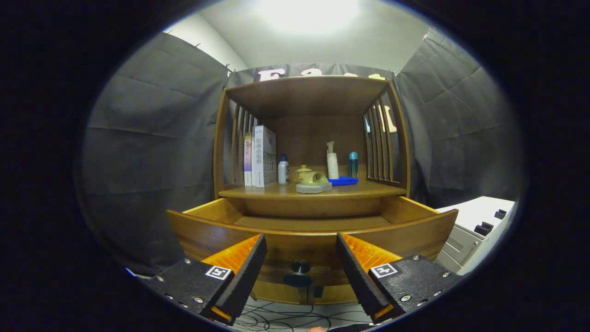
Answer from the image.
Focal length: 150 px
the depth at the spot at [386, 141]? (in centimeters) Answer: 42.9 centimeters
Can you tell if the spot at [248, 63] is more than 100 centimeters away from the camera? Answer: Yes
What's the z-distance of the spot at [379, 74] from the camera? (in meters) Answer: 1.132 meters
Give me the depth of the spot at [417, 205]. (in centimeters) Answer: 25.0 centimeters
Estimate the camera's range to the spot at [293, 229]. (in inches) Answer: 14.9 inches
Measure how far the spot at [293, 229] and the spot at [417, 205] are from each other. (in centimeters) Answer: 32.0 centimeters
